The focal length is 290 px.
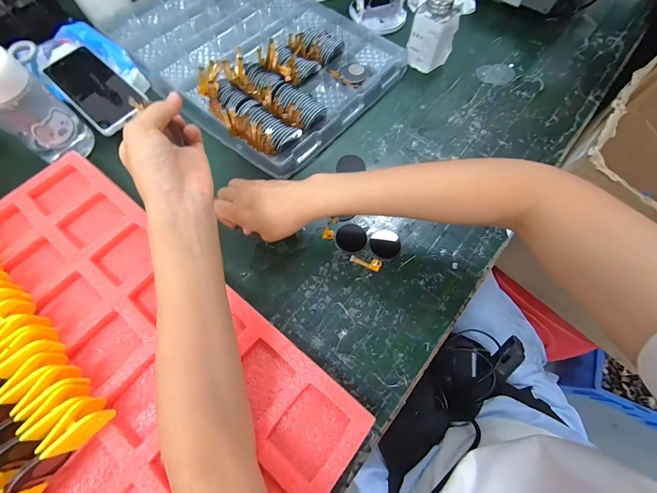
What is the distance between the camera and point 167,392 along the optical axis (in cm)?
21.4

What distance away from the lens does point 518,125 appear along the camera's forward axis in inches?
17.46

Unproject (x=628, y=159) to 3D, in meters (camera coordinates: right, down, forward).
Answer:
(0.585, -0.170, 0.568)

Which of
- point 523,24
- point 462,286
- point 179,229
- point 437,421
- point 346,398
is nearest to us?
point 179,229

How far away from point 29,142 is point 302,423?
19.23 inches

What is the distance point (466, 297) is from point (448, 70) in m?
0.390

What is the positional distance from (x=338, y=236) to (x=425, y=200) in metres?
0.134

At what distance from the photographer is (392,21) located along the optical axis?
0.542m

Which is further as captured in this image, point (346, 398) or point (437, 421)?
point (437, 421)

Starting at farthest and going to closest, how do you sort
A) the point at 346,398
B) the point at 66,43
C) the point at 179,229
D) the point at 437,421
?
the point at 66,43 > the point at 437,421 > the point at 346,398 > the point at 179,229

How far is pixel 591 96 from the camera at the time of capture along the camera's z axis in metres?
0.469

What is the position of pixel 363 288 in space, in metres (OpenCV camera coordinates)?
(0.042, 0.050, 0.349)

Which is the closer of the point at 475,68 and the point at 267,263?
the point at 267,263

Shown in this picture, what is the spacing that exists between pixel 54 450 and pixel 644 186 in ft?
3.196

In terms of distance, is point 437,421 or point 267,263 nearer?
point 267,263

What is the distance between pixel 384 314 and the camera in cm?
33.8

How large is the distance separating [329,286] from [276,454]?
0.172 m

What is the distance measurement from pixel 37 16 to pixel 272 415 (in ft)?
2.400

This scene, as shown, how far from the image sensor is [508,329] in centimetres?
52.1

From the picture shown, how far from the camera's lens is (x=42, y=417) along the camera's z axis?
24.4cm

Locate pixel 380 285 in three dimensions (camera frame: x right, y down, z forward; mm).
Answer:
(62, 47, 351)

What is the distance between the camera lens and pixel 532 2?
49.8cm

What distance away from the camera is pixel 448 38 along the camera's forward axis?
45.5 centimetres
